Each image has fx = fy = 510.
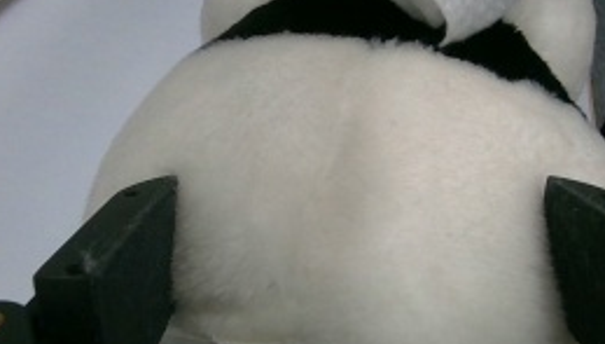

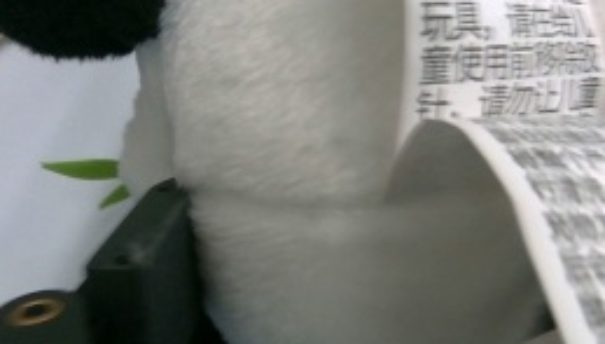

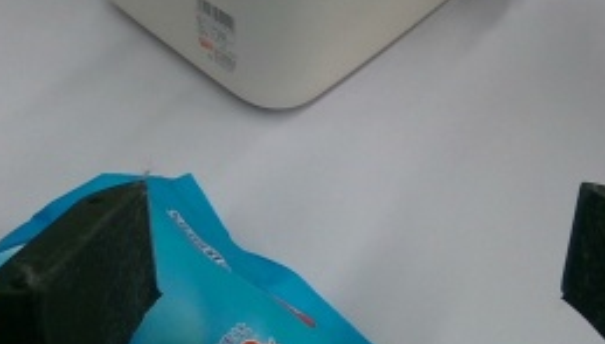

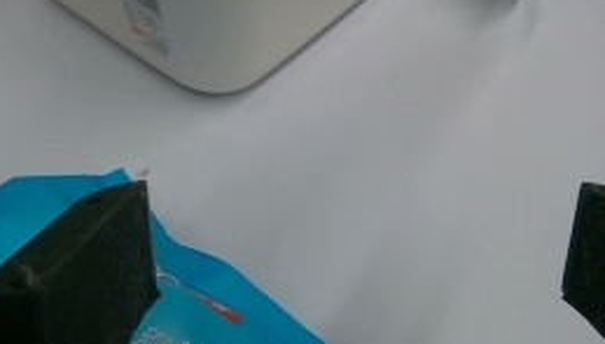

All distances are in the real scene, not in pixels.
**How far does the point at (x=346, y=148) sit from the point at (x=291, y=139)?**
3 centimetres

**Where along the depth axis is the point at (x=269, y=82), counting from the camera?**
29 centimetres

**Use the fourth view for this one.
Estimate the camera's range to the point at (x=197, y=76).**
26 centimetres

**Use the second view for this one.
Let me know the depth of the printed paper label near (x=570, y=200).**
6 centimetres

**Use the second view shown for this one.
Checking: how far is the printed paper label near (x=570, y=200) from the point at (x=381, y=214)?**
3 centimetres

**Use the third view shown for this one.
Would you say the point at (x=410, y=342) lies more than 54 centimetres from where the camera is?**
no

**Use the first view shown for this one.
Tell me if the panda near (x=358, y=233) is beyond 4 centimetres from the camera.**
yes

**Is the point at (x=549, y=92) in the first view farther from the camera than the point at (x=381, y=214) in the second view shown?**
yes

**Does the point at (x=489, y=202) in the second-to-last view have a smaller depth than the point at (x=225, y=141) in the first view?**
no

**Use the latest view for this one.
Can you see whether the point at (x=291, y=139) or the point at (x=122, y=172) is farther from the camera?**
the point at (x=291, y=139)

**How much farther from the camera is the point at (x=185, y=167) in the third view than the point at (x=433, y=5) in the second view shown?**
18 centimetres

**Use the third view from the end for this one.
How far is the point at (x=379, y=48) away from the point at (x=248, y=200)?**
3 centimetres

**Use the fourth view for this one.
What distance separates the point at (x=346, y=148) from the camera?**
27 centimetres

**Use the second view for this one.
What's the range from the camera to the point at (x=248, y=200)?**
9 centimetres

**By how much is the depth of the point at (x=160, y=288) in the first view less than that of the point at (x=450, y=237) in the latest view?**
16 centimetres

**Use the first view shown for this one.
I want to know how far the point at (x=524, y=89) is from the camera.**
10 centimetres

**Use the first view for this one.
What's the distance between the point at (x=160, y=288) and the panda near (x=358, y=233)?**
3 centimetres

